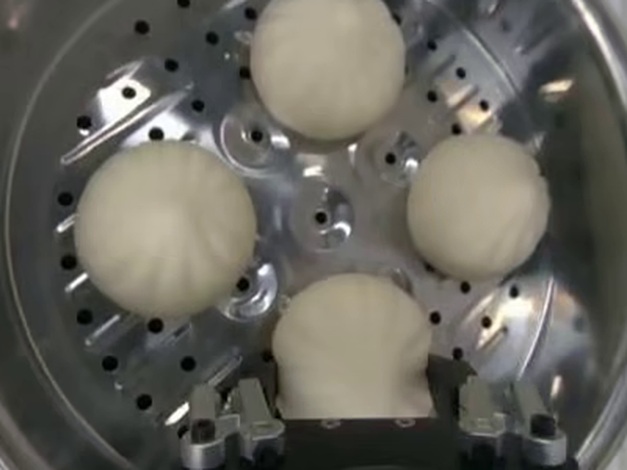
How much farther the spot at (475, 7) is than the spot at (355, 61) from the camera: 0.049 metres.
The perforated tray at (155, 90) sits 0.251 metres from the camera.
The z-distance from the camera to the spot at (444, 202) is 0.235 metres.
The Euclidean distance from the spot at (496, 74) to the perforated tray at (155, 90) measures 0.180 metres.
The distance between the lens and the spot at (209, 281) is 0.195 metres.
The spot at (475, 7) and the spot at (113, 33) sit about 0.182 metres from each other.
